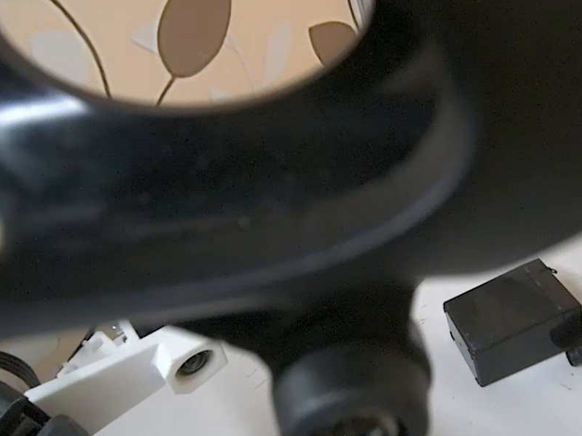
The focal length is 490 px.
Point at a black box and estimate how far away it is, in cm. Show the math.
Position in the image: (515, 319)
Endpoints: (459, 348), (571, 294)
Size in pixels = √((571 - 459)² + (348 - 294)²) = 124 px
Physical size ≈ 10.4 cm
Distance from the camera = focal length × physical size / size in pixels = 490 × 10.4 / 124 = 41.1 cm
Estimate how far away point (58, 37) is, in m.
0.568
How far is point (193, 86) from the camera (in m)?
0.665
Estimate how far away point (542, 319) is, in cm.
41.4
